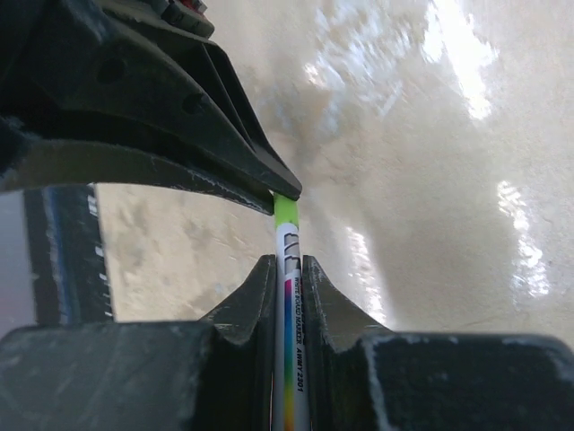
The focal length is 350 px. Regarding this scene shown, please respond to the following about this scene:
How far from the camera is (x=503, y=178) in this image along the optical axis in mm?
179

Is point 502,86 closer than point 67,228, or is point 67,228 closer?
point 502,86

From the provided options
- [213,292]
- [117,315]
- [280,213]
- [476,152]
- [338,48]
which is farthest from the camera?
[117,315]

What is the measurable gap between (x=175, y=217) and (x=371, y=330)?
0.24 metres

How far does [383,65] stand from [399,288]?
0.13 metres

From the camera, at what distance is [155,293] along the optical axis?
0.29 meters

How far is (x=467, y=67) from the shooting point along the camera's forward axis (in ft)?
0.62

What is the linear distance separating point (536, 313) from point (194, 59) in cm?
19.4

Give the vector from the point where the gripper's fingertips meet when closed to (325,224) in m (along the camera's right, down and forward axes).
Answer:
(0.021, -0.015, 0.074)

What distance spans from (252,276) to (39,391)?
0.282 ft

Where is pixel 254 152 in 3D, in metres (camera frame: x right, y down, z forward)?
(-0.016, -0.028, 0.143)

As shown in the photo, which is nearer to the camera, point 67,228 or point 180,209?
point 180,209

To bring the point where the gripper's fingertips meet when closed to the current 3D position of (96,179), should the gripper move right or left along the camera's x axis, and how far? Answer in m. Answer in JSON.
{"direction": "left", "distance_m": 0.062}

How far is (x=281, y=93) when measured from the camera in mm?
242

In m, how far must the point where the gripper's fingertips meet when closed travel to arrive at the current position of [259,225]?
0.10

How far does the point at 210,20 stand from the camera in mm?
273

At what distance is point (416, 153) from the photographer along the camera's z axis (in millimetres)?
199

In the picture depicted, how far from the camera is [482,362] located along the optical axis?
32mm

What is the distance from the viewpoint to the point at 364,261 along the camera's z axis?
211 mm

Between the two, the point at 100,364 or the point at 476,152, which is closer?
the point at 100,364

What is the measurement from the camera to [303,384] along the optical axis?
0.10m

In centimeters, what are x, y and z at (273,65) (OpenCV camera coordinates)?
(-1.4, -10.9, 24.5)

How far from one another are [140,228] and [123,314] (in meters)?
0.08

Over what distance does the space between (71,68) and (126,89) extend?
1.5cm

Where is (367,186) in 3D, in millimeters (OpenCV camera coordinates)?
(44, -21, 212)

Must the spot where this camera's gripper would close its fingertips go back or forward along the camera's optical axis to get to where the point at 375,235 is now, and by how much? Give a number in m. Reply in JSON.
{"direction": "forward", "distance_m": 0.059}

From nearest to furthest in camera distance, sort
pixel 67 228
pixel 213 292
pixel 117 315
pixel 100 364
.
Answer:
pixel 100 364 < pixel 213 292 < pixel 117 315 < pixel 67 228
